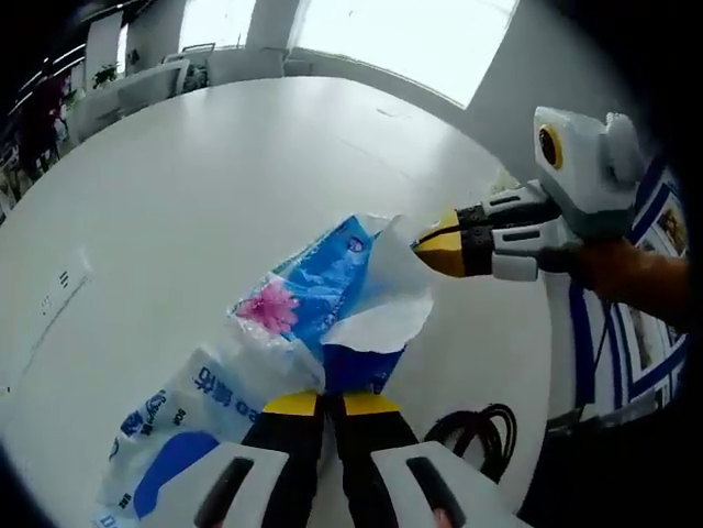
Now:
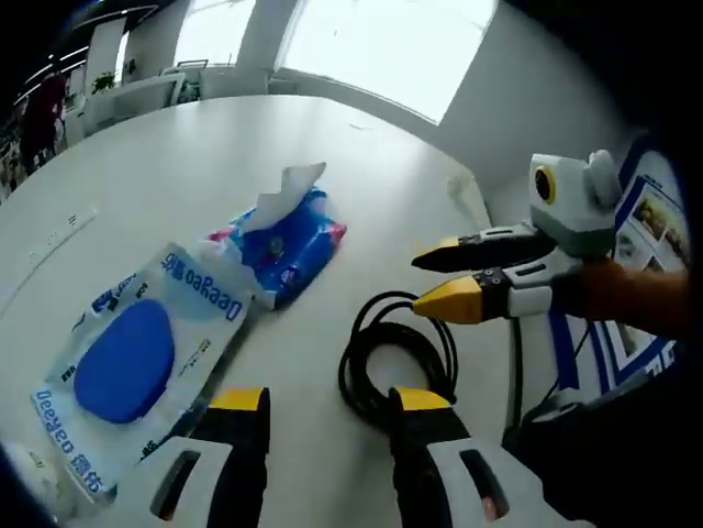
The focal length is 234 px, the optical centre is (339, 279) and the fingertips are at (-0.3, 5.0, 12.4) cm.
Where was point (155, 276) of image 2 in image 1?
[191, 399]
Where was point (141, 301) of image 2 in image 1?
[183, 433]
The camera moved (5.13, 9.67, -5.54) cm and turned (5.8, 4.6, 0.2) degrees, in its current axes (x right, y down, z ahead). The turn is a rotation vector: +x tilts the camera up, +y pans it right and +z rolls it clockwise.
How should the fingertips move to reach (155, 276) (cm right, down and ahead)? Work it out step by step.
In image 1: (191, 399)
Lens distortion: too large to triangulate
Depth by eye ≈ 16.0 cm
Right of the camera ≈ -16.4 cm
Down from the camera ≈ -0.2 cm
From the fingertips = (right, down, depth) − fingertips = (-16.4, -0.2, 16.0) − (-0.3, 5.0, 12.4) = (-16.1, -5.2, 3.6) cm
Between the fingers? no
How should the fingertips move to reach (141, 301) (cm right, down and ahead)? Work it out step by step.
In image 1: (183, 433)
Lens distortion: too large to triangulate
Depth by eye ≈ 14.1 cm
Right of the camera ≈ -16.5 cm
Down from the camera ≈ 1.9 cm
From the fingertips = (right, down, depth) − fingertips = (-16.5, 1.9, 14.1) − (-0.3, 5.0, 12.4) = (-16.2, -3.1, 1.7) cm
Between the fingers? no
